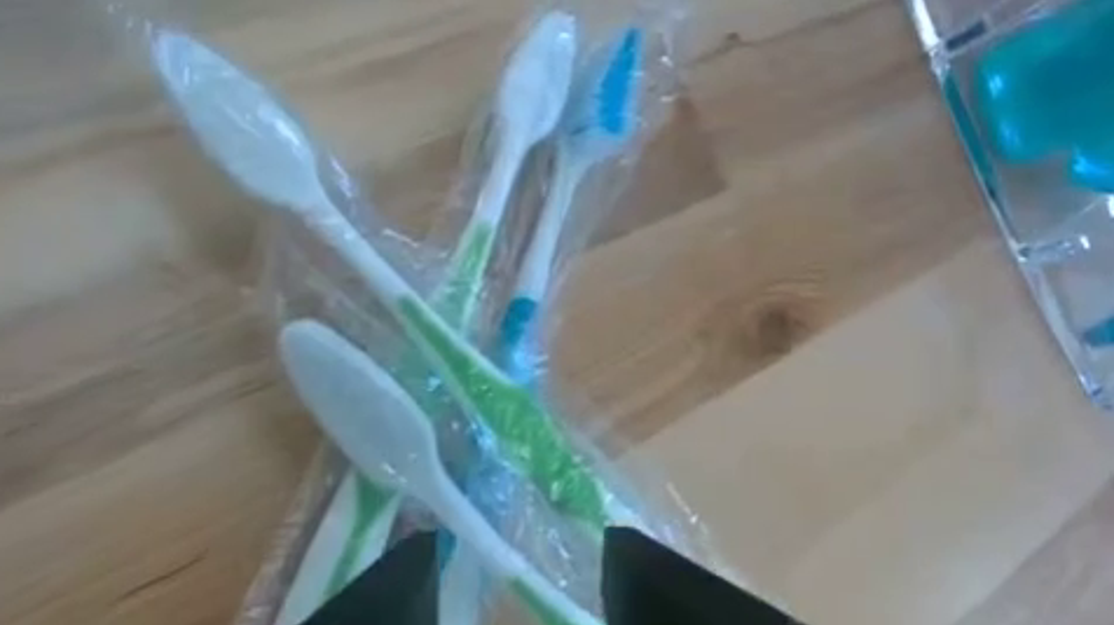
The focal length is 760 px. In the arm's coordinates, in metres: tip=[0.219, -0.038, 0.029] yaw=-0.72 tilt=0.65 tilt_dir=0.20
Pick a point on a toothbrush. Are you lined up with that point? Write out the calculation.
Toothbrush: at (249, 132)
Where the gripper would land, going straight down: (420, 553)
Gap right in the picture ≈ -0.037 m
Gap up in the picture ≈ 0.077 m
Picture right, in the arm's axes = (cos(yaw), sin(yaw)) = (cos(-0.72), sin(-0.72)) = (0.752, -0.659)
Picture up, in the arm's axes = (-sin(yaw), cos(yaw)) = (0.659, 0.752)
Move = gap right × picture right + gap up × picture up = -0.037 × (0.752, -0.659) + 0.077 × (0.659, 0.752) = (0.023, 0.082) m
Target = tip + move = (0.219, -0.038) + (0.023, 0.082) = (0.242, 0.044) m
Distance to move = √(0.023² + 0.082²) = 0.085 m
Lined up (within 0.02 m)? 0.085 ≥ 0.02, so no
